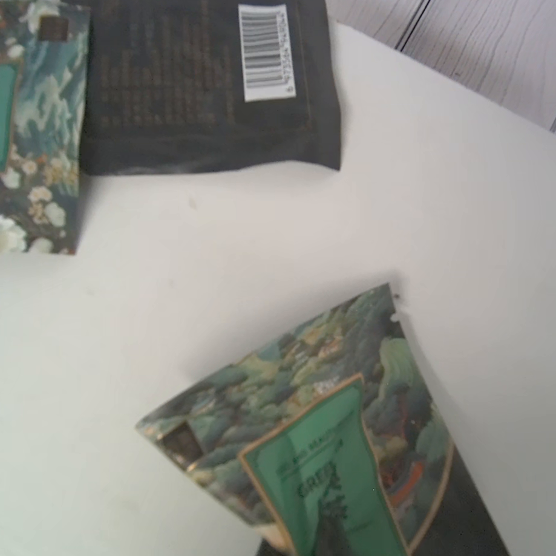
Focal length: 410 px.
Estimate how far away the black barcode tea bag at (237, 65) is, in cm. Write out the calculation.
Actual size ≈ 7.7 cm
Opposite edges: (89, 69), (331, 64)
Size in pixels = √((331 − 89)² + (69 − 64)²) = 242 px
Depth = focal length × actual size / size in pixels = 410 × 7.7 / 242 = 13.0 cm
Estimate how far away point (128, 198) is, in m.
0.122
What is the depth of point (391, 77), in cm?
14.2
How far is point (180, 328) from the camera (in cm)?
11.3
